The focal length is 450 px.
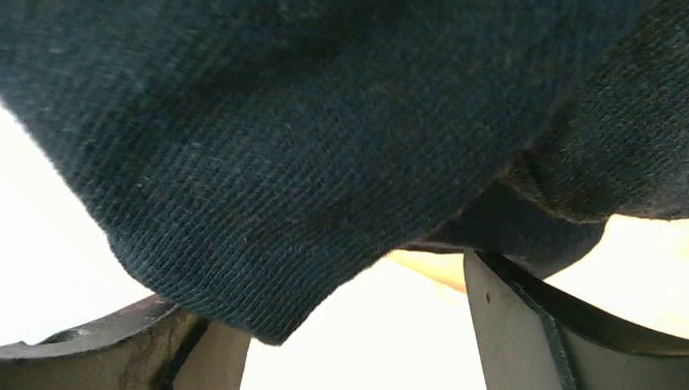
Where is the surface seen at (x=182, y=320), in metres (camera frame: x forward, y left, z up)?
(0.091, 0.032, -0.025)

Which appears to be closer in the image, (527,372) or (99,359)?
(99,359)

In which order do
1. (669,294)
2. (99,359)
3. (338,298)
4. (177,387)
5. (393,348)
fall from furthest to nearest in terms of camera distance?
1. (338,298)
2. (393,348)
3. (669,294)
4. (177,387)
5. (99,359)

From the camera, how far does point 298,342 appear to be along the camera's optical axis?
527 mm

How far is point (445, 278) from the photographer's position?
18.74 inches

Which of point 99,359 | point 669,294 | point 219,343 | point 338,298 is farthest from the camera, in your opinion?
point 338,298

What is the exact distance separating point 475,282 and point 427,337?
0.353 m

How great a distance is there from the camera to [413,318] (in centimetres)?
48.3

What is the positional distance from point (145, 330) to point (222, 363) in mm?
38

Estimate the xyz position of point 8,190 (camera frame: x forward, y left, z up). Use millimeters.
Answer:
(652, 465, 6)

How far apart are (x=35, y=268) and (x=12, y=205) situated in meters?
0.108

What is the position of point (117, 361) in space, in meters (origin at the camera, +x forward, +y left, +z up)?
(0.067, 0.033, -0.024)

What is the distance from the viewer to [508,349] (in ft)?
0.347

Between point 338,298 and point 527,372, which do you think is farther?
point 338,298

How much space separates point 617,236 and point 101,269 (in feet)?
2.450

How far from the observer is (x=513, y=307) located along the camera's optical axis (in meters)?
0.102

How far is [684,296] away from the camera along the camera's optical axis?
380 mm

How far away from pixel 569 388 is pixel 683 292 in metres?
0.413

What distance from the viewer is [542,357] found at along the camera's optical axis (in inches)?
3.34

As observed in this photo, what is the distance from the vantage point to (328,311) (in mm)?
532

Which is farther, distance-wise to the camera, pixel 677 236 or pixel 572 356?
pixel 677 236

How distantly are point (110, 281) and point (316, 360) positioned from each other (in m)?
0.406

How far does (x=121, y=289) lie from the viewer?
70.7 cm
